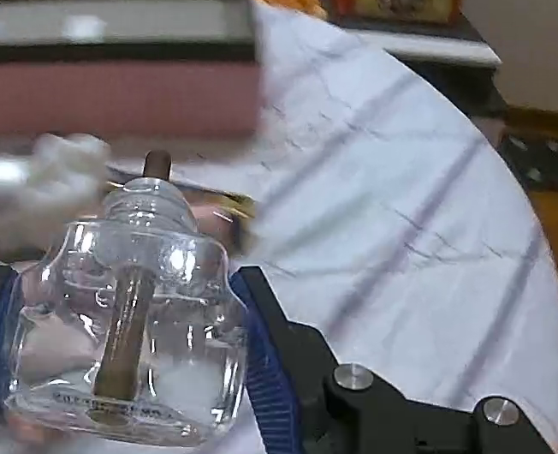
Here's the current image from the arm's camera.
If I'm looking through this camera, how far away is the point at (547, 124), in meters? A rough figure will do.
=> 1.70 meters
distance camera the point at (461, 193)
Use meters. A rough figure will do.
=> 0.28 meters
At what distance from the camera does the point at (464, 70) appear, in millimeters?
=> 1165 millimeters
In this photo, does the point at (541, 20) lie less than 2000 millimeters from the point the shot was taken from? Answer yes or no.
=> yes
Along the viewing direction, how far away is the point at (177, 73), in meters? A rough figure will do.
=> 0.26 meters
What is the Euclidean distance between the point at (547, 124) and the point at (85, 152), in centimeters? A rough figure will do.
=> 186 centimeters
